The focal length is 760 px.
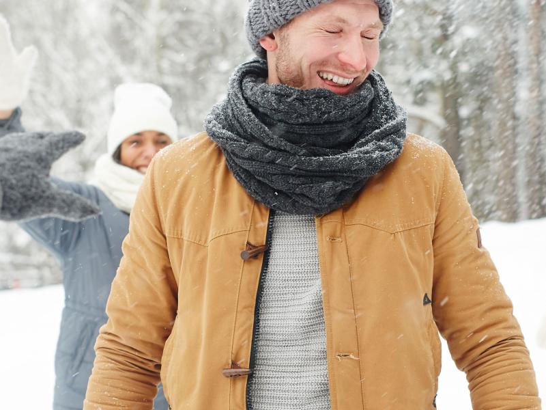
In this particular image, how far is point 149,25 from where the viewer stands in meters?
17.7

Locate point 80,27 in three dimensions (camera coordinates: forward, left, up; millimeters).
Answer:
(18249, 4508, 4160)

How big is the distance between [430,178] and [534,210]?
44.4 feet

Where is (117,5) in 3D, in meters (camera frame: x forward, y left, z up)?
(17.98, 3.60, 4.63)

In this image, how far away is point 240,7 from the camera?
1732 centimetres

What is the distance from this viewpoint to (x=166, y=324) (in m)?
1.80

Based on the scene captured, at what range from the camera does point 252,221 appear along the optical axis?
5.51 feet

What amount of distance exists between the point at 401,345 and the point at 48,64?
18310mm

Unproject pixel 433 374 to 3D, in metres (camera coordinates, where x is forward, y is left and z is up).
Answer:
(1.66, -0.35, -0.37)

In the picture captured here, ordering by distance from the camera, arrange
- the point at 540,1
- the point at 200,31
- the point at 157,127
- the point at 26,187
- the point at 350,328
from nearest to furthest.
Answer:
the point at 26,187 < the point at 350,328 < the point at 157,127 < the point at 540,1 < the point at 200,31

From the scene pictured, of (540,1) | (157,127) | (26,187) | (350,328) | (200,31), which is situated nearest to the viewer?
(26,187)

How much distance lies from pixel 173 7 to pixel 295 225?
16858mm

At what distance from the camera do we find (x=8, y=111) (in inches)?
116

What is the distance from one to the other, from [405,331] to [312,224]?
1.01 feet

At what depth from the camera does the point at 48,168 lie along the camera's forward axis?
4.14 feet

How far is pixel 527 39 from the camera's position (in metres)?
13.8

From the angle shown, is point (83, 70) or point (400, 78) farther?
point (83, 70)

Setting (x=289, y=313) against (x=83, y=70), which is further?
(x=83, y=70)

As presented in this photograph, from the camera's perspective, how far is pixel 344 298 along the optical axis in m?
1.60

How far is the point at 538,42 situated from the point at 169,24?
835 centimetres

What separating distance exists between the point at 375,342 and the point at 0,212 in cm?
80

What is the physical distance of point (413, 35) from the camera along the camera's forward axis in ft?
49.0

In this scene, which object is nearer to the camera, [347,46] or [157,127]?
[347,46]
